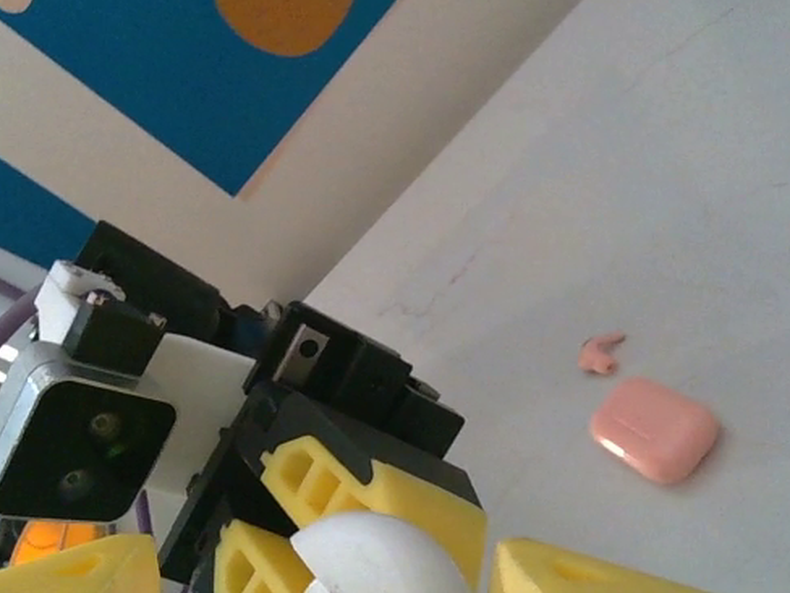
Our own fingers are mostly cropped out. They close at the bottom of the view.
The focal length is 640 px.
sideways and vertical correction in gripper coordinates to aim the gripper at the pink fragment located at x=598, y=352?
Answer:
Right 167 mm, then down 108 mm
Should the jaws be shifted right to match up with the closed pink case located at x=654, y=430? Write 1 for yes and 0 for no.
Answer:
1
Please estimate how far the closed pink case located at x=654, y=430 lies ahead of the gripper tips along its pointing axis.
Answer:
198 mm
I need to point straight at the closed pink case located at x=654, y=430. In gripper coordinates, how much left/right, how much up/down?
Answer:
Right 168 mm, then down 114 mm
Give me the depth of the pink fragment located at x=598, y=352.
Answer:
383 mm
